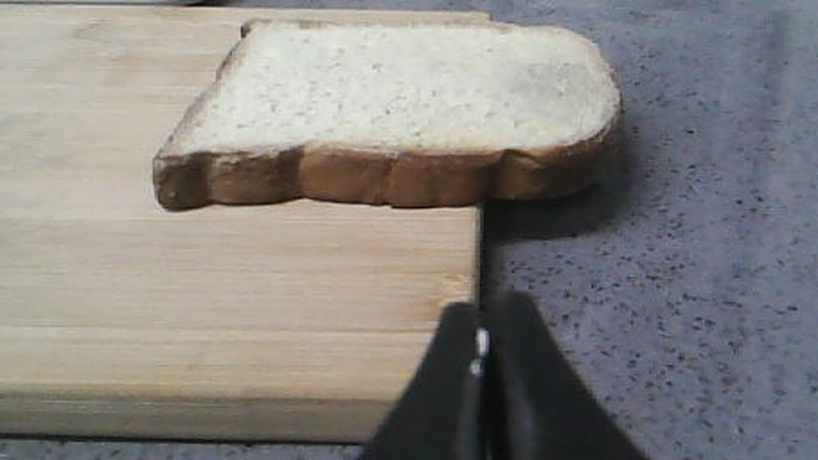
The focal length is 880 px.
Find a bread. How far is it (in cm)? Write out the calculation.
Location: (398, 112)
Endpoints: (183, 115), (620, 111)
Apparent span = √((620 - 183)² + (115 - 111)²) = 437 px
Real span ≈ 13.6 cm
Depth = focal length · real span / apparent span = 880 · 13.6 / 437 = 27.4 cm
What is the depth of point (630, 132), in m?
0.337
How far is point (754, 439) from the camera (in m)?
0.204
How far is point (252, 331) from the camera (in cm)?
21.2
